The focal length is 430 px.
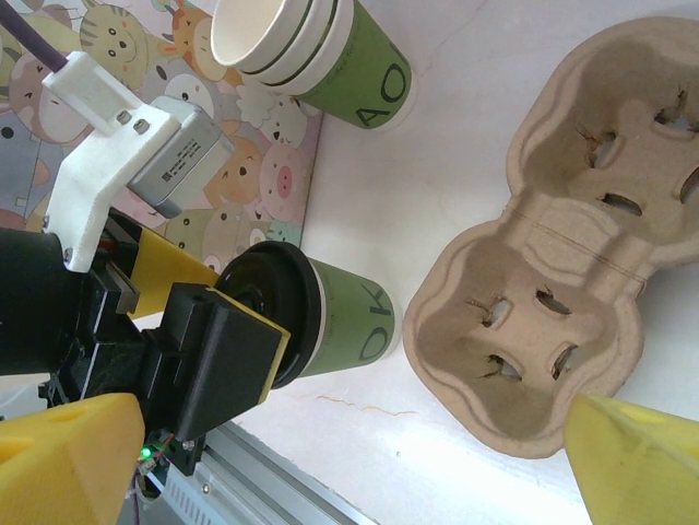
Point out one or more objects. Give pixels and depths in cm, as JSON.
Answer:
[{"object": "cup carrier", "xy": [546, 275], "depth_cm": 20.7}, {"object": "sheet", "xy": [279, 131], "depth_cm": 37.1}, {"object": "takeout coffee", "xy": [347, 322], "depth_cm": 25.5}, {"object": "stacked cups", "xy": [366, 77], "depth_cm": 29.7}]

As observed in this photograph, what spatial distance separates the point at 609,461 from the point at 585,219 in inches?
5.72

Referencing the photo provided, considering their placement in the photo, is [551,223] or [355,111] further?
[355,111]

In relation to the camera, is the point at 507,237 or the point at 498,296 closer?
the point at 507,237

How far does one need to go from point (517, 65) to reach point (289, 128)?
7.47 inches

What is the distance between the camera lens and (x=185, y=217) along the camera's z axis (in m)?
0.313

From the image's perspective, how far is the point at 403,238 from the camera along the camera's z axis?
0.332 meters

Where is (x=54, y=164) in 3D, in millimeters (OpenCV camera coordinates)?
(-173, -58, 250)

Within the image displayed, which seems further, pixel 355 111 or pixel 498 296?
pixel 355 111

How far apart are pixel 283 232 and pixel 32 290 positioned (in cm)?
24.3

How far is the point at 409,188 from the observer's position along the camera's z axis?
0.336 m

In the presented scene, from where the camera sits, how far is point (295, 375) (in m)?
0.227

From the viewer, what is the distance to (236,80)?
0.338 metres

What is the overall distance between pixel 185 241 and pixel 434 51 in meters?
0.245

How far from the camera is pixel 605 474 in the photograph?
8.0cm

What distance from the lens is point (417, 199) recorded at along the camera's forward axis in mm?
329

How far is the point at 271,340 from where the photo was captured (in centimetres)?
18.2

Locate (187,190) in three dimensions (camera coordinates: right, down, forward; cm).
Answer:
(-6.4, -2.9, 17.3)
